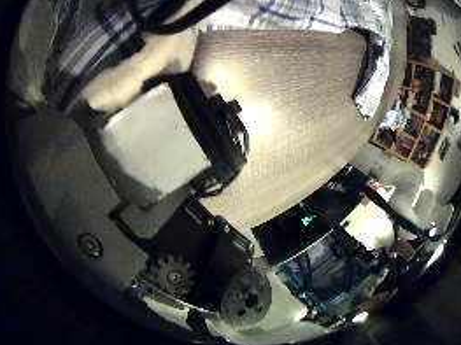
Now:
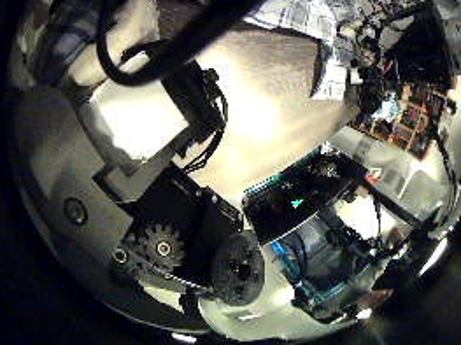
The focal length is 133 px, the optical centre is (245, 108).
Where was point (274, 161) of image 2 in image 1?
[300, 192]
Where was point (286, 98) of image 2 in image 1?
[327, 124]
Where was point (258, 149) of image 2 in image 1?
[288, 184]
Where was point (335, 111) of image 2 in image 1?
[362, 130]
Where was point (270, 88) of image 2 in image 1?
[315, 114]
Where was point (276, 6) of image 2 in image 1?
[333, 5]
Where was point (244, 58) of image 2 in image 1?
[292, 74]
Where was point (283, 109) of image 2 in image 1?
[322, 137]
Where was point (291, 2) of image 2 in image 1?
[345, 4]
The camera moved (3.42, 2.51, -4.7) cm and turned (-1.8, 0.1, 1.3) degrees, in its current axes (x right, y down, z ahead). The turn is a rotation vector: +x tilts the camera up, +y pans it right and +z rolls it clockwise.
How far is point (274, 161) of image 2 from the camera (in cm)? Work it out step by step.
Same point in image 1: (300, 192)
Lens distortion: too large to triangulate
Depth: about 21.9 cm
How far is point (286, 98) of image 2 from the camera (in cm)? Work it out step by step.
Same point in image 1: (327, 124)
Lens distortion: too large to triangulate
Depth: about 17.9 cm
